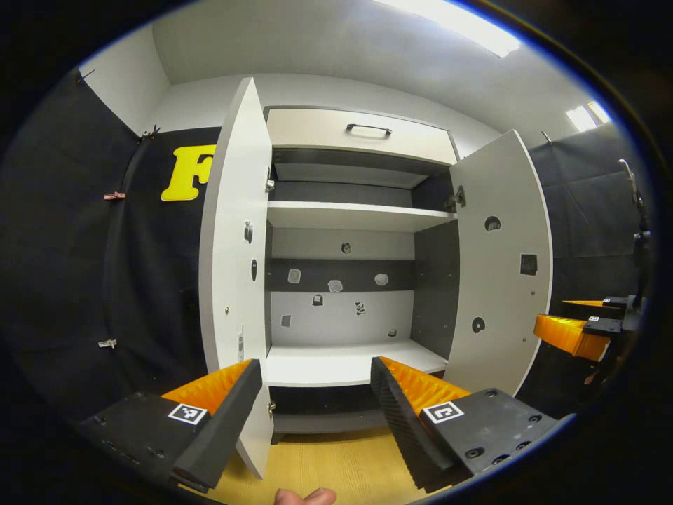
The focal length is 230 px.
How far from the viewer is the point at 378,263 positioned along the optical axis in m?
0.78

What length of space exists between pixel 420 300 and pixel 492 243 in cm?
41.6

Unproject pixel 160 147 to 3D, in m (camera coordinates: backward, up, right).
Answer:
(-0.710, 0.582, -0.815)

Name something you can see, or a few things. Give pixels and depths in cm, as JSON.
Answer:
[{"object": "double-door shoe cabinet", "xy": [349, 294], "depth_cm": 76.5}]

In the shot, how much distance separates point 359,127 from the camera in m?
0.49

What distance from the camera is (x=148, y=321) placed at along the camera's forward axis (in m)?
0.65

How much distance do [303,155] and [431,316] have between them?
652 millimetres

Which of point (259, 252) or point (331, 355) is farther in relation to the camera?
point (331, 355)

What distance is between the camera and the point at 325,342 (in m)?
0.74

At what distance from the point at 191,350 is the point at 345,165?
0.96 metres

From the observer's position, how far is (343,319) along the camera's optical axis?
758 mm

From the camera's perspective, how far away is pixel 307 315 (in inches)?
29.29

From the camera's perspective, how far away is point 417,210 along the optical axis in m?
0.53

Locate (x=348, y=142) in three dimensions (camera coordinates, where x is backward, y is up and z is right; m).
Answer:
(-0.478, 0.297, 0.034)

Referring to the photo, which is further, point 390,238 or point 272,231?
point 390,238

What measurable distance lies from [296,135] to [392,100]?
55.06 inches

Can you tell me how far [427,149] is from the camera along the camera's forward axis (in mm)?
508
